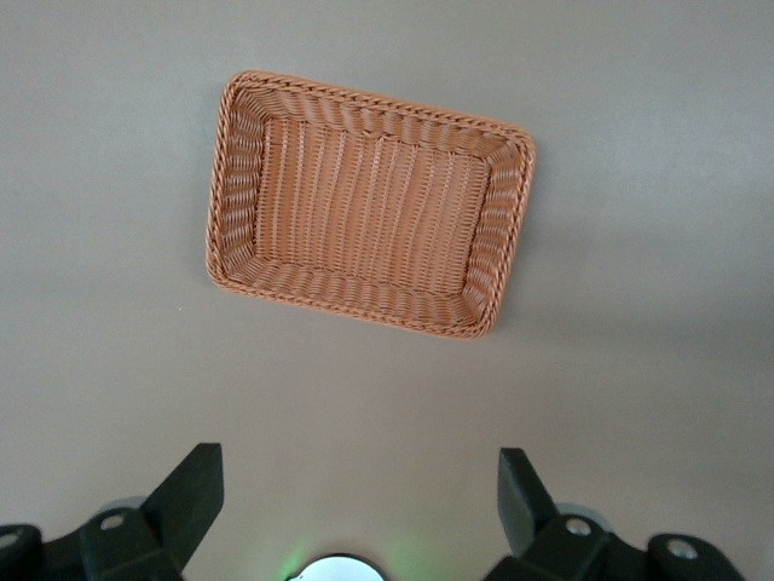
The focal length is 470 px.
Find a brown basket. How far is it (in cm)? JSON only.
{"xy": [367, 206], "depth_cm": 57.6}
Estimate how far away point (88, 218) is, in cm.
59.3
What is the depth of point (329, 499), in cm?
68.1
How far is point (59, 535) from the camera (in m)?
0.712
